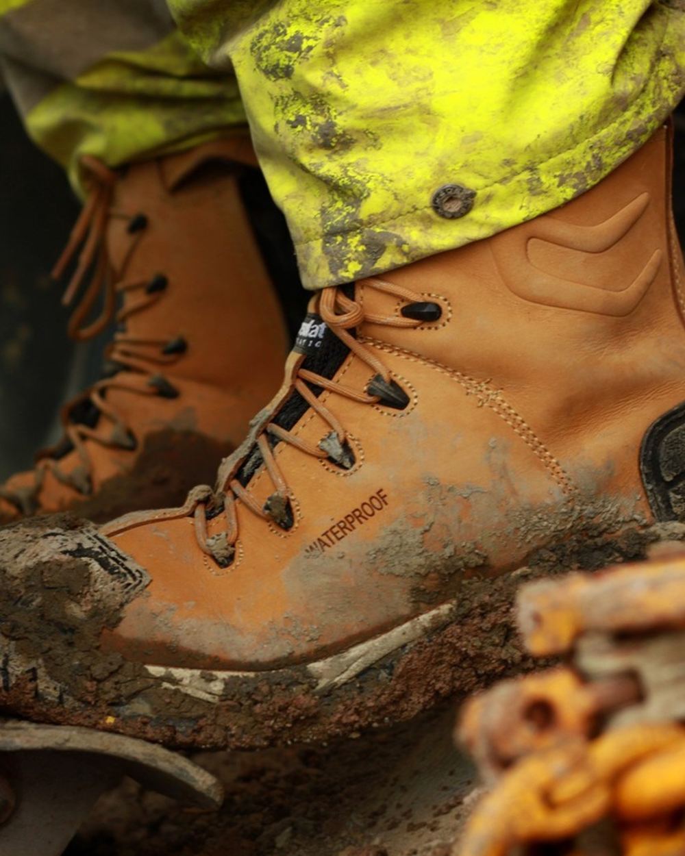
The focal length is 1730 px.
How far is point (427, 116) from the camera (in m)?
0.636
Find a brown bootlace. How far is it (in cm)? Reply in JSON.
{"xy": [327, 448], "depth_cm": 66.0}
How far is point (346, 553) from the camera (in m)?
0.659
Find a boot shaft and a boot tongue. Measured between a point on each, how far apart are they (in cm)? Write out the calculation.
Boot shaft: pixel (195, 267), depth ≈ 90.1 cm
Boot tongue: pixel (314, 361), depth ≈ 67.6 cm
Offset in the image plane ≈ 8.7 cm
Depth offset = 90.1 - 67.6 = 22.5 cm
Distance = √(offset in the image plane² + depth offset²) = √(8.7² + 22.5²) = 24.1 cm
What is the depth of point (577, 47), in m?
0.642
